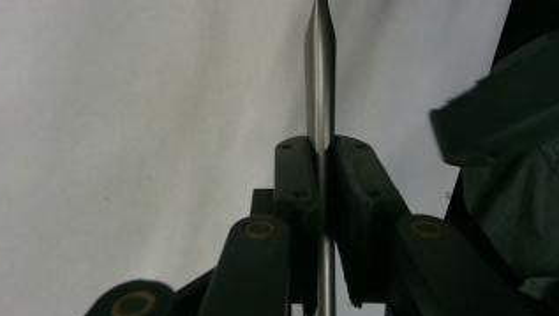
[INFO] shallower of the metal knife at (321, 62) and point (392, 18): the metal knife at (321, 62)
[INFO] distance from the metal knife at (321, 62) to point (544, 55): 2.2 inches
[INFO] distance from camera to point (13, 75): 5.5 inches
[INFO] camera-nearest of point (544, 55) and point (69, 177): point (544, 55)
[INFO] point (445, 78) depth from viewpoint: 7.0 inches
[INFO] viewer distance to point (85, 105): 5.8 inches
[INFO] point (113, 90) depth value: 5.8 inches
